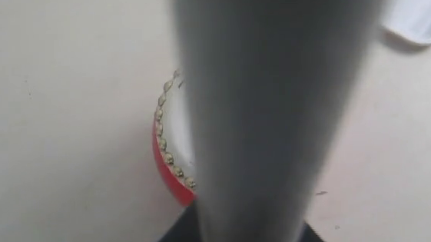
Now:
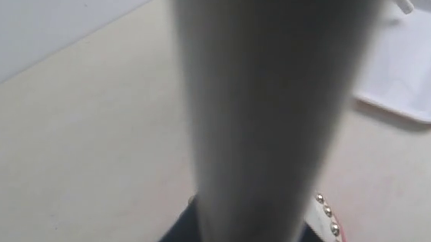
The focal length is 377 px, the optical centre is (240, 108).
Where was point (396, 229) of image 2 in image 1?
[371, 137]
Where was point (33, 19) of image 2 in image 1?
out of view
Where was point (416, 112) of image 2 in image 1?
[410, 33]
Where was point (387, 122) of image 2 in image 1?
[380, 40]
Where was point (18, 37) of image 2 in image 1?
out of view
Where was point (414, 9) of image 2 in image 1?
out of view
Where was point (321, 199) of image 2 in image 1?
hidden
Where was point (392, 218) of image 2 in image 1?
[370, 127]
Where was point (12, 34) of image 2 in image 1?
out of view
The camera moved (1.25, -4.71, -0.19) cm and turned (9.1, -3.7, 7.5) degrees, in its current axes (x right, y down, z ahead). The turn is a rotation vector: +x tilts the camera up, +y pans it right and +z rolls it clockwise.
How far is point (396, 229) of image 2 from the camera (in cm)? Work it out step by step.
Match in image 1: (371, 137)
Lens distortion: small
Without the rotation = (371, 137) rotated by (-9.1, 3.7, -7.5) degrees = (409, 180)
Disparity in y = 180 - 229 = -49 px
Pixels from centre = 180 - 108 = 72 px
Depth = (focal length × move down - pixels from centre × move ahead) / disparity = (377 × (-4.71) - 72 × (-0.19)) / (-49) = (-1775.67 - (-13.68)) / (-49) = -1761.99 / (-49) = 36.0 cm
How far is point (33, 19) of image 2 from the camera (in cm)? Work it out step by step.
Match in image 1: out of view, so can't triangulate
Estimated depth ≈ 51.5 cm
